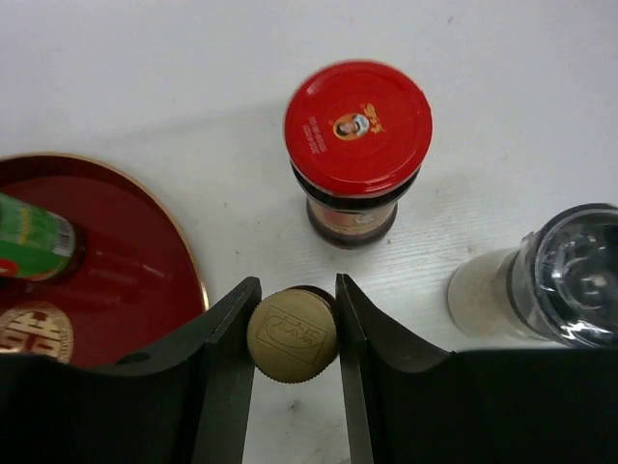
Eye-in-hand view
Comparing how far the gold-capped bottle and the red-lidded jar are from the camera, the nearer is the gold-capped bottle.
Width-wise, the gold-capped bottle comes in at 0.026 meters.
